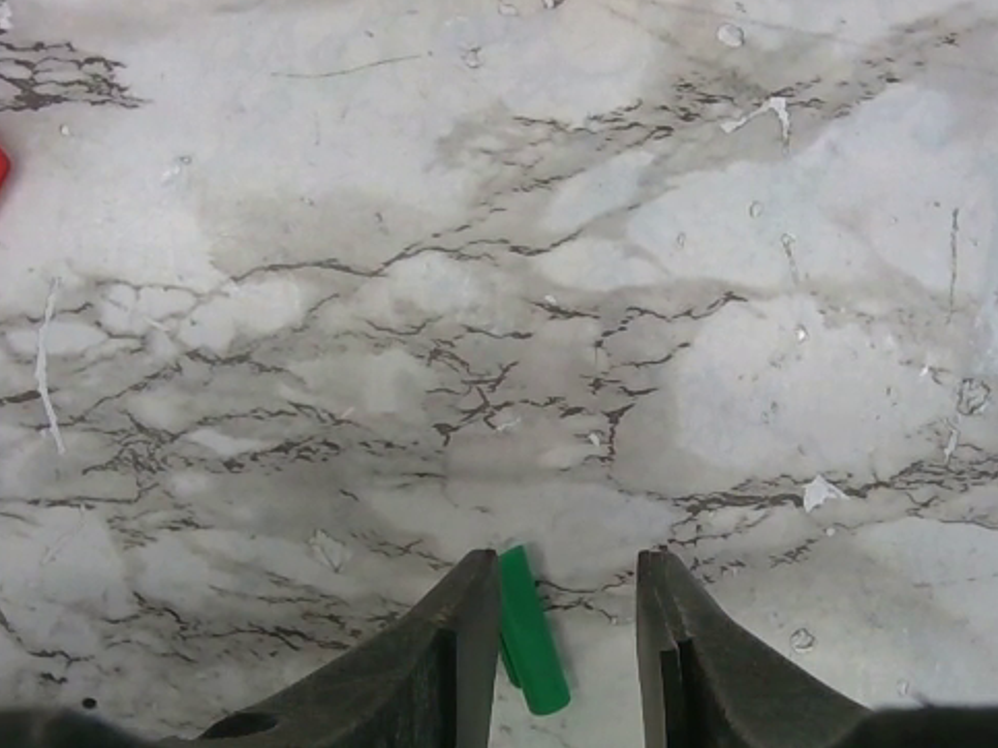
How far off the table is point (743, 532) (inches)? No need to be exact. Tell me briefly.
It's 0 inches up.
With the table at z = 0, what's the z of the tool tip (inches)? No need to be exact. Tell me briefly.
The tips are 2 inches up.
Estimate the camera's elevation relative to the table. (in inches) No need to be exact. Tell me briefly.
It's 8 inches up.
